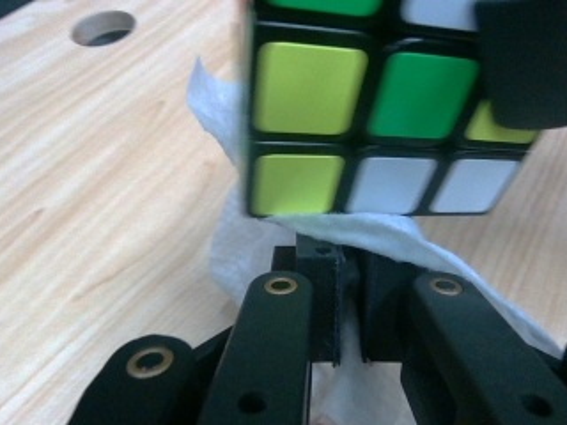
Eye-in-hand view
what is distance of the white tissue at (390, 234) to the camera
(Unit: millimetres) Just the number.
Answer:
90
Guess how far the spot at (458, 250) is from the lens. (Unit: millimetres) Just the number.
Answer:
184
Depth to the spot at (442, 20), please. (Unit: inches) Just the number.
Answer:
1.7
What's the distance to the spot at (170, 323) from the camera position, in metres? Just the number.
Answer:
0.175
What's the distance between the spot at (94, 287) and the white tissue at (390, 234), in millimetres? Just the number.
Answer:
155
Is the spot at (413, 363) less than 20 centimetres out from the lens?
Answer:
yes
